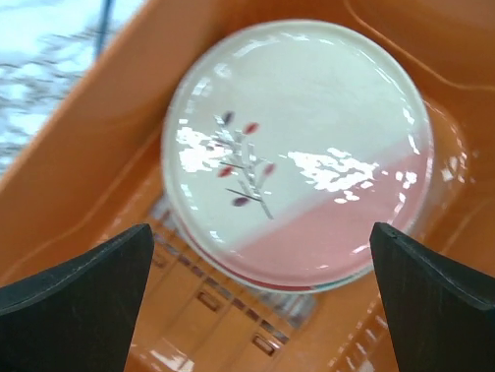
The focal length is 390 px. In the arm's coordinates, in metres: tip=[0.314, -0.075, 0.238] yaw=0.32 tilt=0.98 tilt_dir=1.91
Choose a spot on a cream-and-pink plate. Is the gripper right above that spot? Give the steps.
Cream-and-pink plate: pixel (298, 140)
Where the gripper would land: (272, 228)
Offset right in the picture ≈ 0.021 m
Offset up in the picture ≈ 0.069 m
Picture right, in the arm's axes = (cos(yaw), sin(yaw)) = (cos(0.32), sin(0.32)) = (0.949, 0.315)
Picture up, in the arm's axes = (-sin(yaw), cos(yaw)) = (-0.315, 0.949)
Move = offset right · picture right + offset up · picture up = 0.021 · (0.949, 0.315) + 0.069 · (-0.315, 0.949) = (-0.002, 0.072) m
New position = tip + move = (0.314, -0.075) + (-0.002, 0.072) = (0.312, -0.003) m
Distance to move = √((-0.002)² + 0.072²) = 0.072 m
Lined up (within 0.02 m)? 0.072 ≥ 0.02, so no
